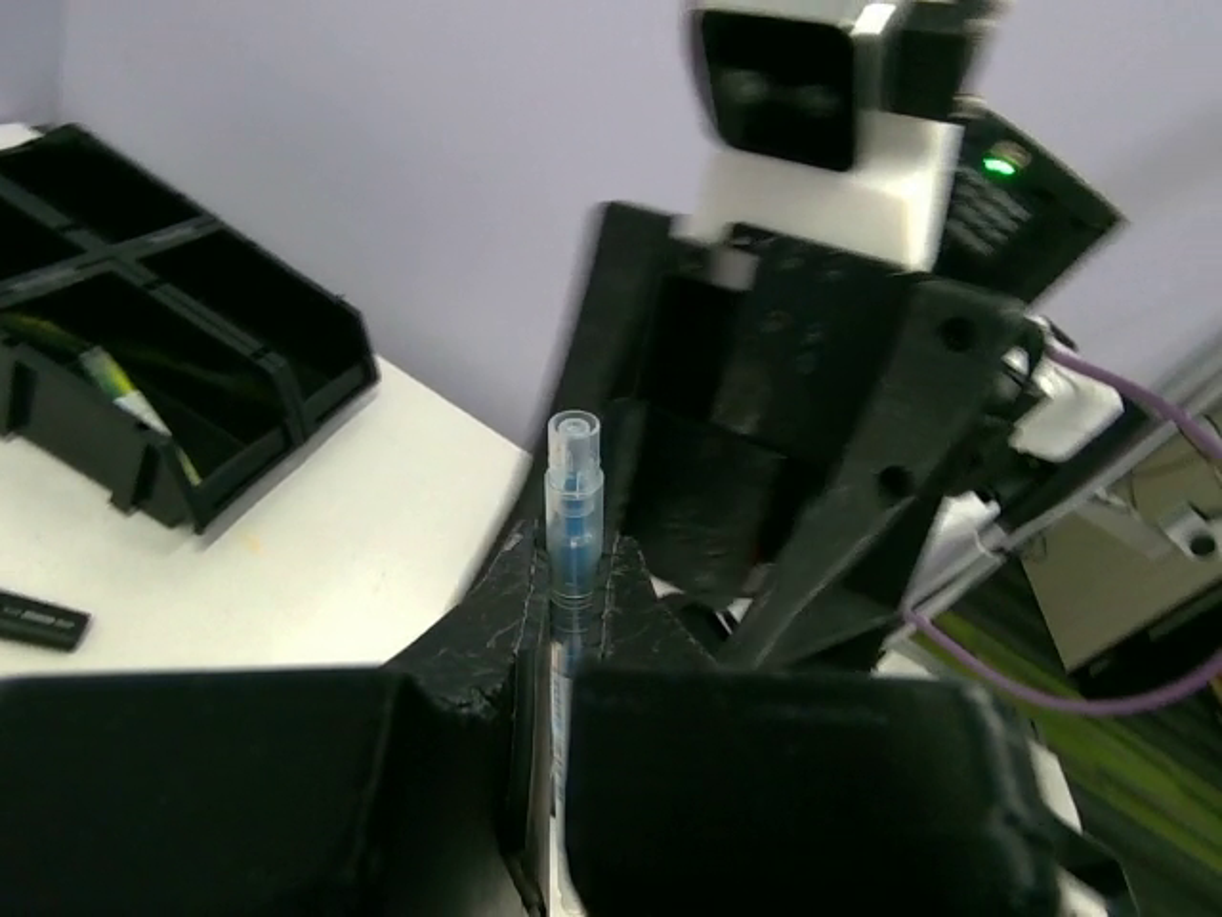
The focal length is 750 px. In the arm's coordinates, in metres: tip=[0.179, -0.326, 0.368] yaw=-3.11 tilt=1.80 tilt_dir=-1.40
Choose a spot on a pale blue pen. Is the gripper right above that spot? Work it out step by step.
Pale blue pen: pixel (575, 501)
Going straight down, the gripper lands: below the image
Offset right in the image ≈ -0.014 m
Offset up in the image ≈ -0.021 m, after correcting for the viewing angle (in raw pixels, the point is above the landing spot)
Image right, in the arm's axes = (cos(yaw), sin(yaw)) = (cos(-3.11), sin(-3.11)) = (-1.000, -0.032)
Image up, in the arm's axes = (-sin(yaw), cos(yaw)) = (0.032, -1.000)
Move = offset right * image right + offset up * image up = -0.014 * (-1.000, -0.032) + (-0.021) * (0.032, -1.000) = (0.013, 0.021) m
New position = tip + move = (0.179, -0.326) + (0.013, 0.021) = (0.192, -0.305) m
Distance to move = sqrt(0.013^2 + 0.021^2) = 0.025 m
Lined up (within 0.02 m)? 0.025 >= 0.02, so no
